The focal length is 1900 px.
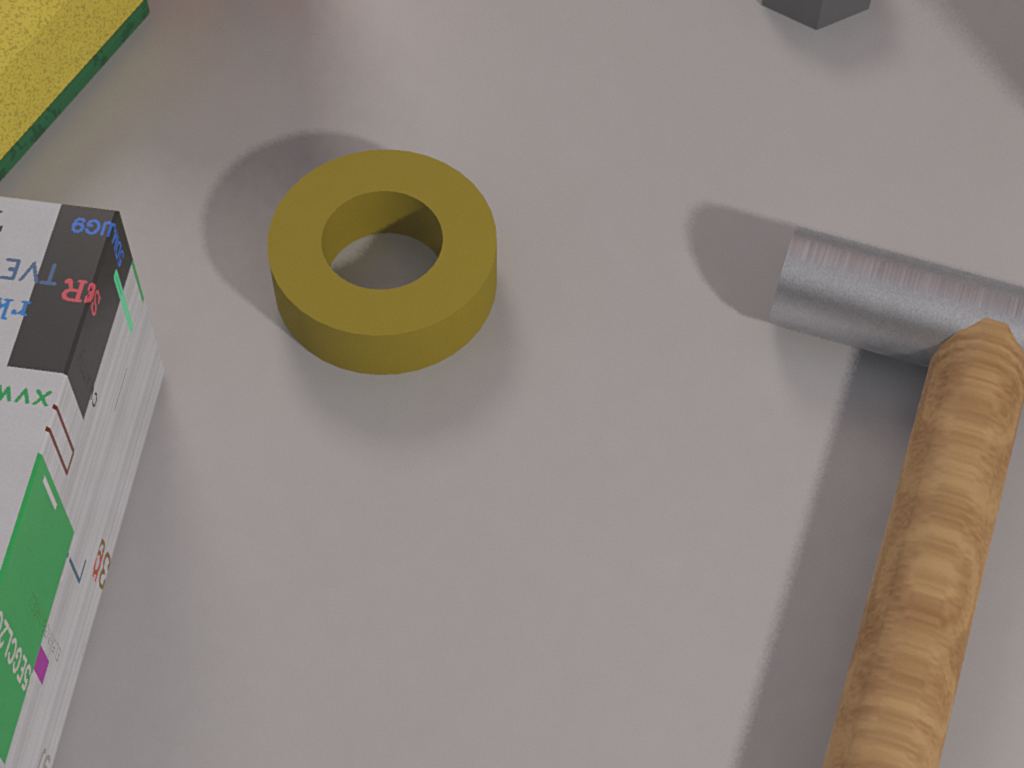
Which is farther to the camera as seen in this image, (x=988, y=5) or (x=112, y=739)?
(x=988, y=5)

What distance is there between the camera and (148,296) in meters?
0.511

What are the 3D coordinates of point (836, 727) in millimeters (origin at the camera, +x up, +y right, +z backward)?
(-78, 74, -430)

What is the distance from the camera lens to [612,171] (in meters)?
0.534

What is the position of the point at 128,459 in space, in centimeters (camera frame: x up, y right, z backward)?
(-1.9, -9.6, -47.3)

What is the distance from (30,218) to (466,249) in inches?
4.57

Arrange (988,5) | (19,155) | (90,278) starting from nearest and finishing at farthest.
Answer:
(90,278)
(19,155)
(988,5)

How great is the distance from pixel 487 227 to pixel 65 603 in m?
0.148

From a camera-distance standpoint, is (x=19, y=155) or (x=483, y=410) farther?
(x=19, y=155)

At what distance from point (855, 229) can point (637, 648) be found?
0.141 metres

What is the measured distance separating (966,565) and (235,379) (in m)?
0.192

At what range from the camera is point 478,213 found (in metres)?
0.503

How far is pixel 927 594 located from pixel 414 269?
0.166 metres

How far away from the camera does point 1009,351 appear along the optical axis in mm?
474

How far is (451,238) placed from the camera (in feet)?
1.634

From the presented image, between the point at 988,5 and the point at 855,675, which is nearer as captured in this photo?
the point at 855,675

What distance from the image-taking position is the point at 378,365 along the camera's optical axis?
1.621ft

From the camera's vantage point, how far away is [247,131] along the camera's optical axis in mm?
541

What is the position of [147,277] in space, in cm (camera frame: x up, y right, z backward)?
(2.9, -9.9, -51.4)

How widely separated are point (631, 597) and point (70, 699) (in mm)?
137

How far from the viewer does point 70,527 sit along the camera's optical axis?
16.96 inches

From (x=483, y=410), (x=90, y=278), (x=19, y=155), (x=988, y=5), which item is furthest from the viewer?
(x=988, y=5)

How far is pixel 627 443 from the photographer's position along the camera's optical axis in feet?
1.601
